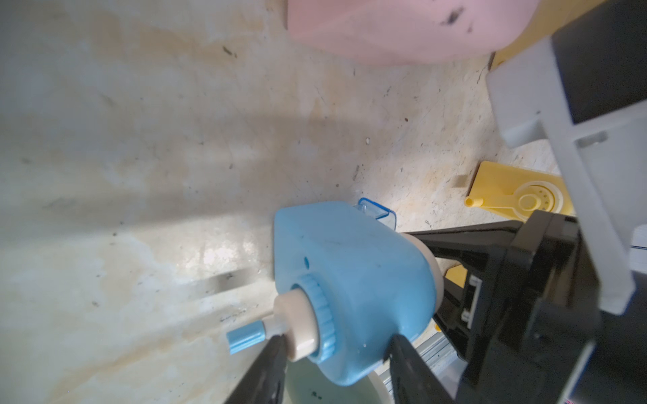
Looking down the gripper's axis, how far ahead of the tips is the blue plastic pencil sharpener seen at [349, 280]? Reply in plain English. -> 0.7 cm or so.
Give the horizontal offset in the image from the fingertips to the blue plastic pencil sharpener seen at [349, 280]. Reply in plain English. -> About 0.9 cm right.
